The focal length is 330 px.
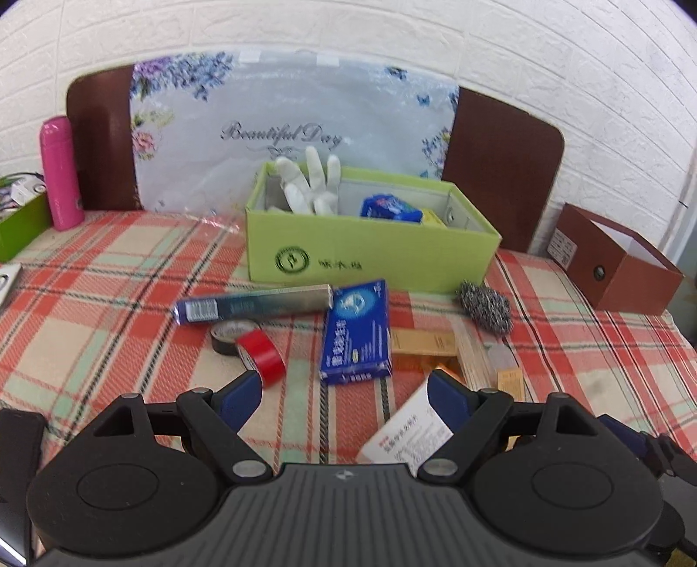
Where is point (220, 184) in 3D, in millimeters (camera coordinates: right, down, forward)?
(-187, -168, 447)

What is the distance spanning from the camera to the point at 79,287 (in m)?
0.290

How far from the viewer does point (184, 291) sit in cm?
31.8

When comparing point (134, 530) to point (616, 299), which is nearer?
point (134, 530)

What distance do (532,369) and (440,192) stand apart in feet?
0.929

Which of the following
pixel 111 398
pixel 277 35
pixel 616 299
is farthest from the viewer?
pixel 616 299

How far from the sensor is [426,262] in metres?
0.345

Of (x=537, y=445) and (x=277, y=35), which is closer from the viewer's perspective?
(x=537, y=445)

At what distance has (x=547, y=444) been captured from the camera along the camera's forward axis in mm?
59

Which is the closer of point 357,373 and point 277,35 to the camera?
point 357,373

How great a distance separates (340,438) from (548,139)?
518mm

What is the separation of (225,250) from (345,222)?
170 millimetres

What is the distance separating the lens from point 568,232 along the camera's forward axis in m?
0.468

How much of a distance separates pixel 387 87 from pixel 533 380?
15.89 inches

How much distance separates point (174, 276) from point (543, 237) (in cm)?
61.5

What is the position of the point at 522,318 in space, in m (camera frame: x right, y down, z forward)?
(0.229, 0.029, 0.369)

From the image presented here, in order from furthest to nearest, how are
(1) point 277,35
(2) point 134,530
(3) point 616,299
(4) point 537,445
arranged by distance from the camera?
(3) point 616,299, (1) point 277,35, (4) point 537,445, (2) point 134,530

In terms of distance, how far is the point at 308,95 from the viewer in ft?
1.226

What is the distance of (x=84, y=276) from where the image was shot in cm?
30.6

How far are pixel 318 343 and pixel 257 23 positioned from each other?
1.419 feet

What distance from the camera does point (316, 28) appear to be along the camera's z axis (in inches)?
13.02

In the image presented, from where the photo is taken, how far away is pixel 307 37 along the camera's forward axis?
339mm

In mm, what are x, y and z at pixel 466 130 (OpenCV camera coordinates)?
(178, -240, 403)
